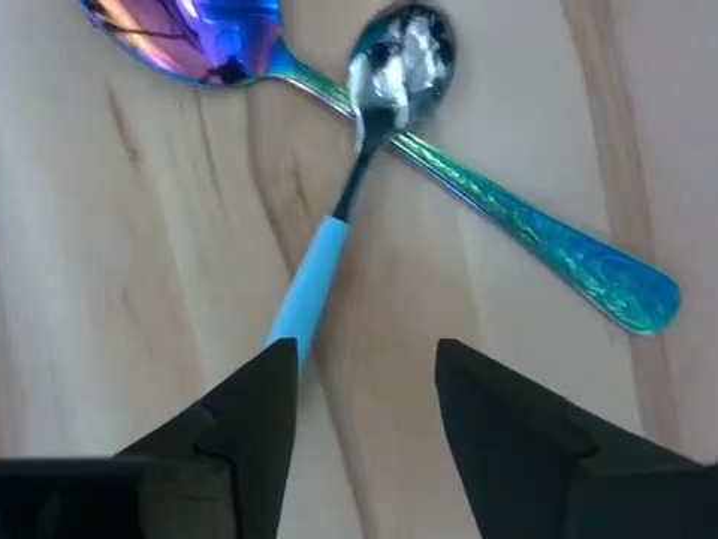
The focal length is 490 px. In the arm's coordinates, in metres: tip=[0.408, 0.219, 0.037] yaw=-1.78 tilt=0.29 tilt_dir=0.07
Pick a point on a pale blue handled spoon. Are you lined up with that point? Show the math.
Pale blue handled spoon: pixel (343, 225)
Where the gripper would land: (368, 327)
Gap right in the picture ≈ -0.007 m
Gap up in the picture ≈ 0.030 m
Picture right, in the arm's axes = (cos(yaw), sin(yaw)) = (cos(-1.78), sin(-1.78)) = (-0.208, -0.978)
Picture up, in the arm's axes = (-sin(yaw), cos(yaw)) = (0.978, -0.208)
Move = gap right × picture right + gap up × picture up = -0.007 × (-0.208, -0.978) + 0.030 × (0.978, -0.208) = (0.031, 0.001) m
Target = tip + move = (0.408, 0.219) + (0.031, 0.001) = (0.439, 0.220) m
Length of the move = √(0.031² + 0.001²) = 0.031 m
Lined up (within 0.02 m)? 0.031 ≥ 0.02, so no
